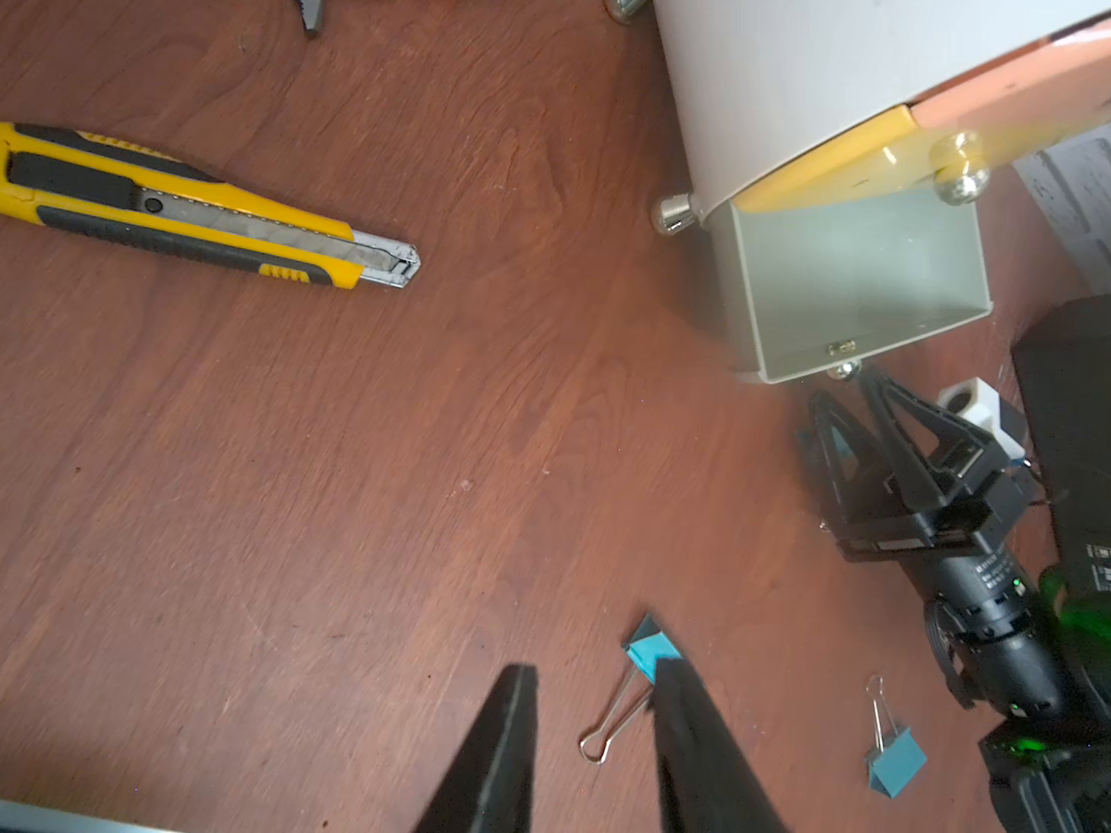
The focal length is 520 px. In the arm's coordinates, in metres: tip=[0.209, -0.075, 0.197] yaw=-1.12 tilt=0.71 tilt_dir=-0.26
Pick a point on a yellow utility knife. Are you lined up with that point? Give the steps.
Yellow utility knife: pixel (80, 183)
Going straight down, the gripper lands at: (418, 507)
Offset right in the picture ≈ -0.124 m
Offset up in the picture ≈ 0.125 m
Picture right, in the arm's axes = (cos(yaw), sin(yaw)) = (cos(-1.12), sin(-1.12)) = (0.436, -0.900)
Picture up, in the arm's axes = (-sin(yaw), cos(yaw)) = (0.900, 0.436)
Move = offset right × picture right + offset up × picture up = -0.124 × (0.436, -0.900) + 0.125 × (0.900, 0.436) = (0.058, 0.166) m
New position = tip + move = (0.209, -0.075) + (0.058, 0.166) = (0.267, 0.091) m
Length of the move = √(0.058² + 0.166²) = 0.176 m
Lined up (within 0.02 m)? 0.176 ≥ 0.02, so no
